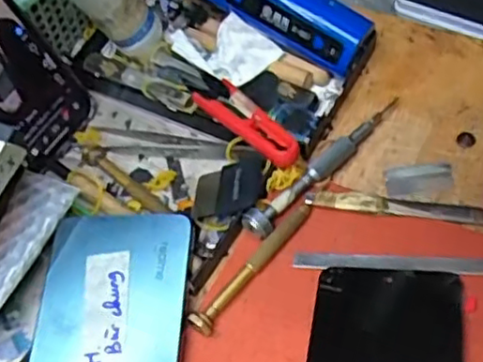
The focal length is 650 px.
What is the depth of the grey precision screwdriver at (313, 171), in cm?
37.3
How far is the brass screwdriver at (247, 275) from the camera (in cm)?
34.5
